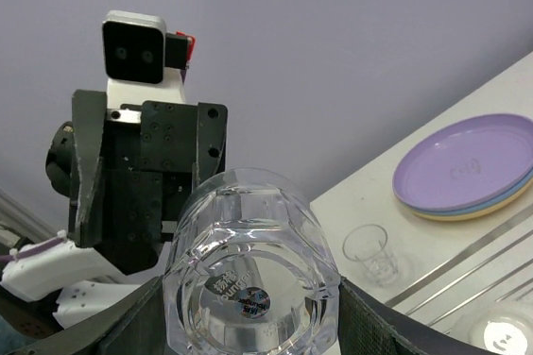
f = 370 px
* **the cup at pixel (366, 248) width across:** 0.060 meters
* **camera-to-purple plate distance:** 0.547 meters
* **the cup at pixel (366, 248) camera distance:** 0.585 meters
